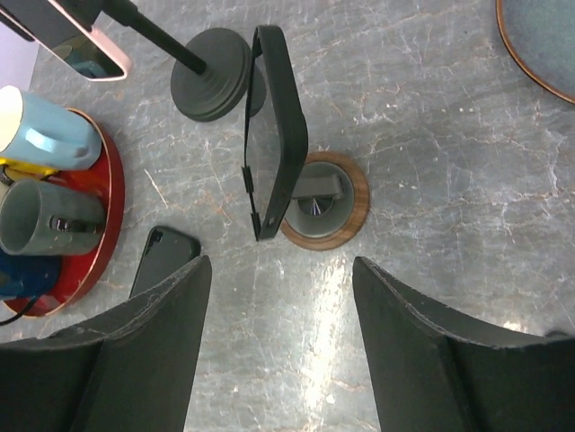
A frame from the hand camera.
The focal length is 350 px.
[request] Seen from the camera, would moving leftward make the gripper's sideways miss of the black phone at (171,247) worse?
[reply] no
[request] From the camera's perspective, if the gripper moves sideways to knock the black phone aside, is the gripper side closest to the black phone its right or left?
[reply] left
